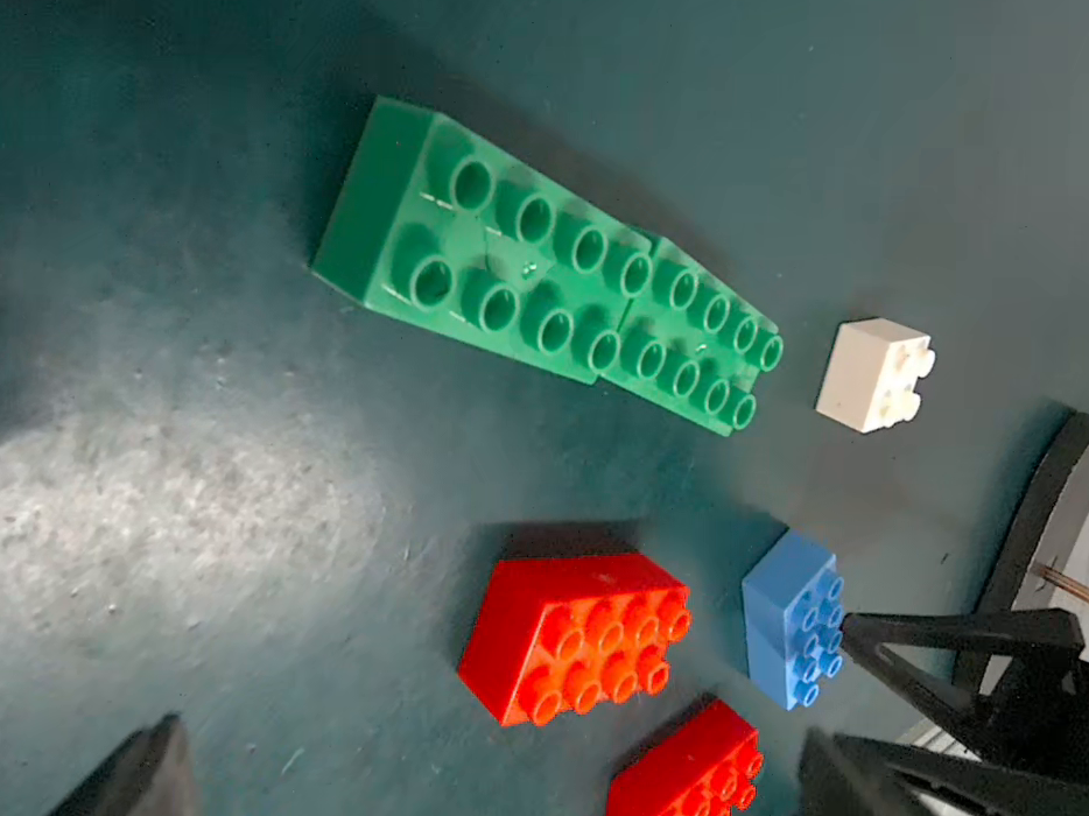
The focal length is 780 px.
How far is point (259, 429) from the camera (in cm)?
14.0
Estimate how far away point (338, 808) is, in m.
0.187
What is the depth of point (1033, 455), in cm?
51.0
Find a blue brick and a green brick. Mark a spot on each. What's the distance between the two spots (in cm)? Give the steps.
Blue brick: at (792, 588), depth ≈ 28.1 cm
Green brick: at (465, 248), depth ≈ 13.3 cm
Gap in the image plane ≈ 14.7 cm
Depth gap = 28.1 - 13.3 = 14.8 cm
Distance = √(gap in the image plane² + depth gap²) = √(14.7² + 14.8²) = 20.9 cm
